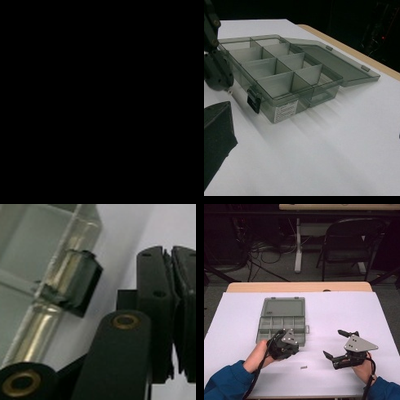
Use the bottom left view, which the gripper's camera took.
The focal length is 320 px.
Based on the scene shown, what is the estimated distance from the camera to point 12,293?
17.2 cm

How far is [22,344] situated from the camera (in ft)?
0.42

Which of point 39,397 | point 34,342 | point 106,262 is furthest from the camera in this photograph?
point 106,262

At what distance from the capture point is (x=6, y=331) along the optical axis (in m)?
0.17

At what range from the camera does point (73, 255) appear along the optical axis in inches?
5.20

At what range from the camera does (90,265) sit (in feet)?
0.45

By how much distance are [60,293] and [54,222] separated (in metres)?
0.06

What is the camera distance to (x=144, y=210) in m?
0.17

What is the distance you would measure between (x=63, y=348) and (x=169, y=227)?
8.3cm

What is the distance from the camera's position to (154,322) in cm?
8.0

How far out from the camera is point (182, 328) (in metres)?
0.08

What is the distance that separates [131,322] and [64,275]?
2.54 inches

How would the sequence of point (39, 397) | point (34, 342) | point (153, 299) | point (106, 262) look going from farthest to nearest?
point (106, 262), point (34, 342), point (153, 299), point (39, 397)

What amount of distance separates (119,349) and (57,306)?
79 millimetres

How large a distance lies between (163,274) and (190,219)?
8.5cm

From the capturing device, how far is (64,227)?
0.569 feet

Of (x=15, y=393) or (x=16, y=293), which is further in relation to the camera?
(x=16, y=293)

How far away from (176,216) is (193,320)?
10.2 centimetres

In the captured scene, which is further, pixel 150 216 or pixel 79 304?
pixel 150 216

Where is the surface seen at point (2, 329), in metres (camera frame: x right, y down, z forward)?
(-0.047, 0.013, 0.169)

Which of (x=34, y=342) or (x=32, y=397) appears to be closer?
(x=32, y=397)

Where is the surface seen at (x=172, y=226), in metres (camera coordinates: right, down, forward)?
(0.040, -0.040, 0.163)

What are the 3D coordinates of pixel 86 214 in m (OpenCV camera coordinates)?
(-0.005, -0.037, 0.133)
